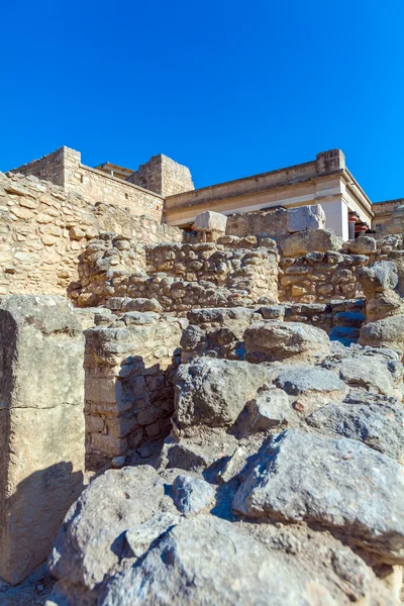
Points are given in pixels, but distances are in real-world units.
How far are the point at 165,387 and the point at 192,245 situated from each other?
358cm

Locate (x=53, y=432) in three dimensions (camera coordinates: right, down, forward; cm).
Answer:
(-81, 70, 205)

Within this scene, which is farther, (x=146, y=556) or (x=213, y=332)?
(x=213, y=332)

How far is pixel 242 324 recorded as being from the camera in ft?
13.5

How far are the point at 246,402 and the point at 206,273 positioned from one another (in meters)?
4.96

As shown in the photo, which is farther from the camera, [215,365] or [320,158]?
[320,158]

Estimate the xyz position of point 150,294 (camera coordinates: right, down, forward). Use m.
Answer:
(-0.90, -0.15, 6.67)

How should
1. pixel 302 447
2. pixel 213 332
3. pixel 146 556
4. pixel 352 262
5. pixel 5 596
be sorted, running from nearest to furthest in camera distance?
pixel 146 556 < pixel 302 447 < pixel 5 596 < pixel 213 332 < pixel 352 262

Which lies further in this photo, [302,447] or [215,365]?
[215,365]

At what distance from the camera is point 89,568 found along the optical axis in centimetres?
116

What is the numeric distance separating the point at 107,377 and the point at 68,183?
34.8 ft

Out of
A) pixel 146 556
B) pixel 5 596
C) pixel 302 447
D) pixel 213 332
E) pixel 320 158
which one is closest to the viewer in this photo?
pixel 146 556

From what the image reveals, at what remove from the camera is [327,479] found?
128 centimetres

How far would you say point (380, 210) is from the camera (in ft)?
49.2

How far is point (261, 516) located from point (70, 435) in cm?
129

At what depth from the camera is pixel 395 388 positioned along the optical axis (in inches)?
98.0

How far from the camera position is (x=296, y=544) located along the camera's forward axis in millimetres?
1132

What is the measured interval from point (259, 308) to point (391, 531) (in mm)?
3410

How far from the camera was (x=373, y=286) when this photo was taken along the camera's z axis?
4.17 metres

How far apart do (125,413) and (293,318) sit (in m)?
2.45

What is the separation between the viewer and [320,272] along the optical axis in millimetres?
6496

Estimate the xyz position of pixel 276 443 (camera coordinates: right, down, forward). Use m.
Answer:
(0.30, 0.57, 1.52)

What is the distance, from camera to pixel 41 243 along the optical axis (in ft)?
22.1
